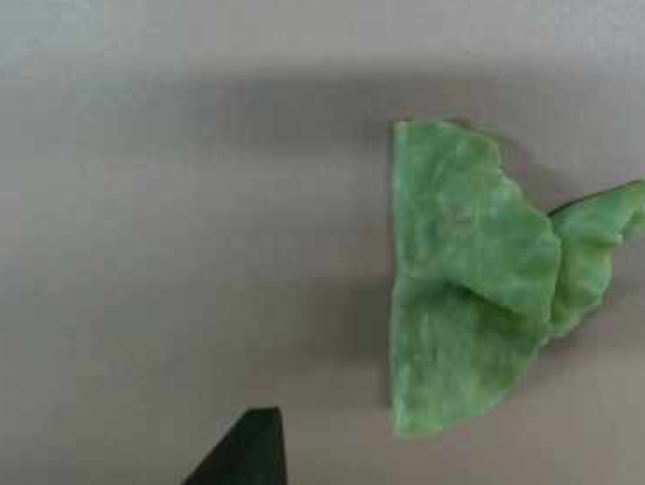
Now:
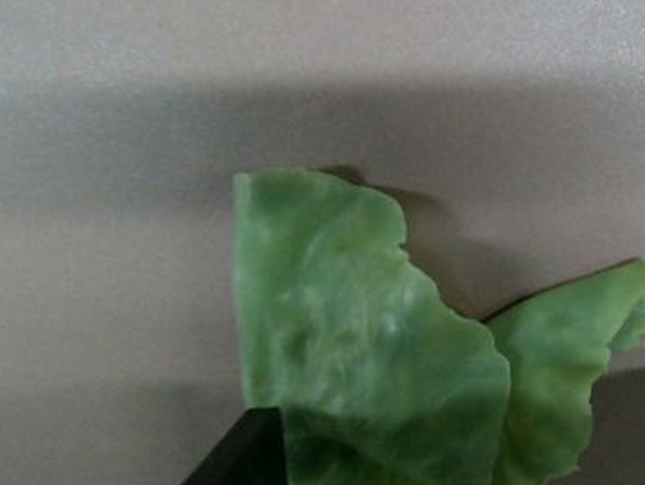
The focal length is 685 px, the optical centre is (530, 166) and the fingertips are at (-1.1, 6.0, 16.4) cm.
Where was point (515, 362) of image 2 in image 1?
[564, 240]
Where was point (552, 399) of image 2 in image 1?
[586, 261]
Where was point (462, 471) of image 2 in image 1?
[532, 302]
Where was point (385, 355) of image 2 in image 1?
[489, 231]
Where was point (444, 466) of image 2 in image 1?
[521, 299]
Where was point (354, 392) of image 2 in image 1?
[471, 252]
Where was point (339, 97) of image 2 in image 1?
[457, 76]
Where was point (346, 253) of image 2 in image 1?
[463, 170]
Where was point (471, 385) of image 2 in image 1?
[537, 252]
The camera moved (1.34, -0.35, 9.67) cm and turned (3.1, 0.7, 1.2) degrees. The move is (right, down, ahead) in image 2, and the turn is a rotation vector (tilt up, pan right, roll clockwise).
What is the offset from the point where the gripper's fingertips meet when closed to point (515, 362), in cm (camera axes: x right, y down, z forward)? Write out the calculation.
In image 1: (564, 240)
Lens distortion: small
Without the rotation = (564, 240) rotated by (-3.1, -0.7, -1.2) degrees = (558, 277)
Disparity in y = 277 - 362 = -85 px
Pixels from centre = 277 - 166 = 111 px
Depth = (focal length · move down - pixels from centre · move ahead) / disparity = (685 · (-0.35) - 111 · 9.67) / (-85) = (-239.75 - 1073.37) / (-85) = -1313.12 / (-85) = 15.4 cm
Right of the camera = (x - centre x) · depth / focal length = (515 - 530) · 15.4 / 685 = -0.3 cm
Down from the camera = (y - centre y) · depth / focal length = (362 - 166) · 15.4 / 685 = 4.4 cm
From the fingertips = (right, down, depth) - fingertips = (-0.3, 4.4, 15.4) - (-1.1, 6.0, 16.4) = (0.8, -1.6, -1.0) cm
Between the fingers? maybe
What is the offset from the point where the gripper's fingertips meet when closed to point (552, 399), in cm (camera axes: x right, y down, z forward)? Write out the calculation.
In image 1: (586, 261)
Lens distortion: small
Without the rotation = (586, 261) rotated by (-3.1, -0.7, -1.2) degrees = (580, 298)
Disparity in y = 298 - 399 = -101 px
Pixels from centre = 298 - 166 = 132 px
Depth = (focal length · move down - pixels from centre · move ahead) / disparity = (685 · (-0.35) - 132 · 9.67) / (-101) = (-239.75 - 1276.44) / (-101) = -1516.19 / (-101) = 15.0 cm
Right of the camera = (x - centre x) · depth / focal length = (552 - 530) · 15.0 / 685 = 0.5 cm
Down from the camera = (y - centre y) · depth / focal length = (399 - 166) · 15.0 / 685 = 5.1 cm
From the fingertips = (right, down, depth) - fingertips = (0.5, 5.1, 15.0) - (-1.1, 6.0, 16.4) = (1.6, -0.9, -1.4) cm
Between the fingers? yes
